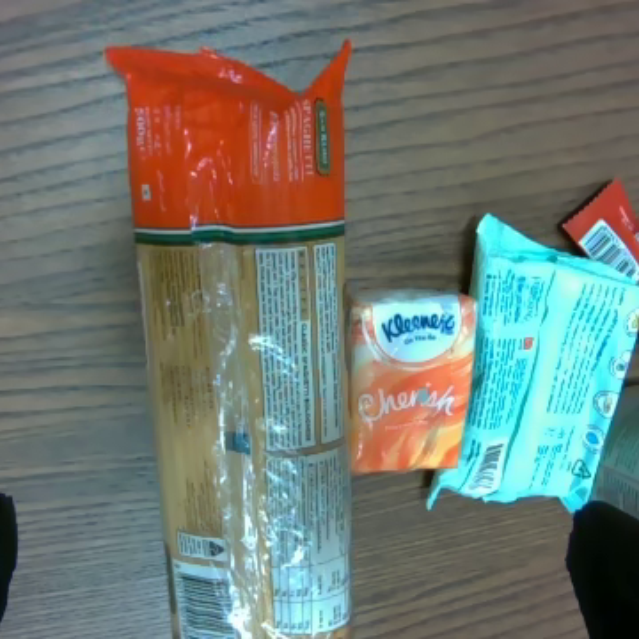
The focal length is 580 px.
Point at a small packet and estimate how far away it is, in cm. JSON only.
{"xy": [410, 325], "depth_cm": 22.6}
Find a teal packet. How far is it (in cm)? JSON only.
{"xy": [560, 304], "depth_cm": 23.1}
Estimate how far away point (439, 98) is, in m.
0.235
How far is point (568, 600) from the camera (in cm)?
29.8
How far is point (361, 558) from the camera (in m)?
0.274
